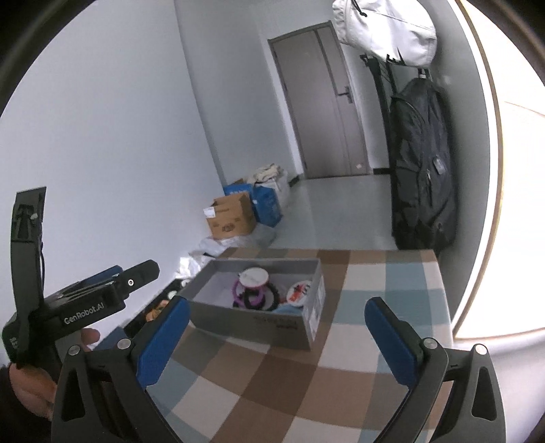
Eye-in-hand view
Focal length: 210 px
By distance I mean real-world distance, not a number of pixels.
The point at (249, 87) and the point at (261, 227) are 1456 millimetres apart.
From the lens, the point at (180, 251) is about 1143 millimetres away.
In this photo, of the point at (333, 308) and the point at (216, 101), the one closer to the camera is the point at (333, 308).
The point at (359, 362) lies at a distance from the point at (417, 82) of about 568 millimetres.
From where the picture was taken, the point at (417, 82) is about 313 millimetres away.
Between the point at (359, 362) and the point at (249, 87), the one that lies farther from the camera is the point at (249, 87).
